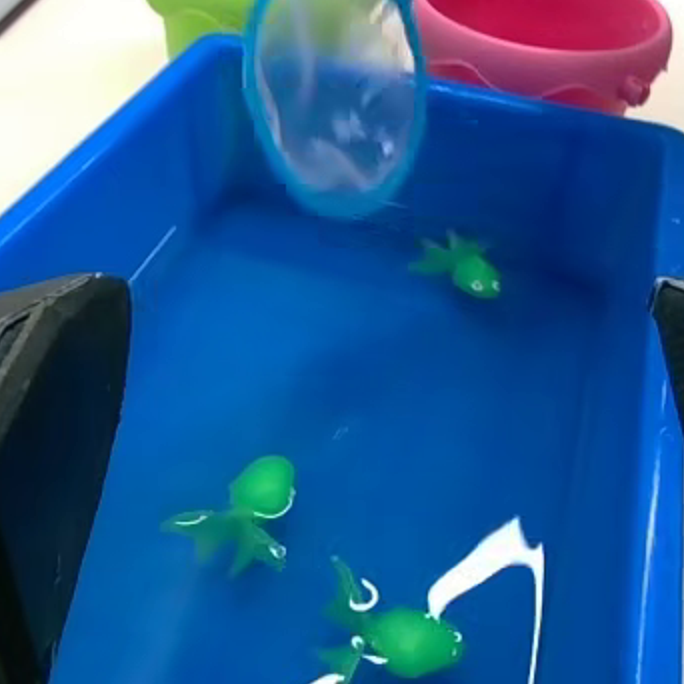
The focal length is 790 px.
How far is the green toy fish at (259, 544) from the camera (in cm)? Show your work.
True size: about 2.3 cm
Opposite edges: (230, 501), (276, 569)
Size in pixels = sqrt((276 - 230)^2 + (569 - 501)^2) = 82 px
Distance = focal length * true size / size in pixels = 790 * 2.3 / 82 = 22.2 cm
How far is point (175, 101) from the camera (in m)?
0.273
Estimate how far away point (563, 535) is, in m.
0.226
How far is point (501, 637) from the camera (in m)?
0.205
